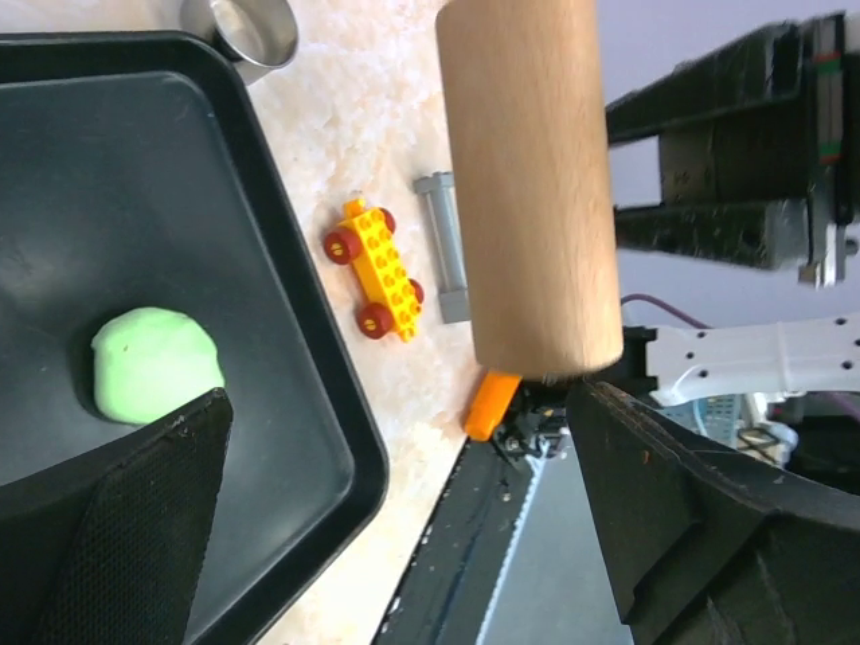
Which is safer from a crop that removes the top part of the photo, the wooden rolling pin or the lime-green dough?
The lime-green dough.
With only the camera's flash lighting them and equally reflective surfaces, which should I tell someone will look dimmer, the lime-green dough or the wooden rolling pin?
The lime-green dough.
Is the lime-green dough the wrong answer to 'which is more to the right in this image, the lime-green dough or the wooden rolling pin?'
Yes.
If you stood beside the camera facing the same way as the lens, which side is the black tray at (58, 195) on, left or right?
Left.
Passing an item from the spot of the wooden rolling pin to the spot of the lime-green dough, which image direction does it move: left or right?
Left.
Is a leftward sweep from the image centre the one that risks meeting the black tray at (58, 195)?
Yes.
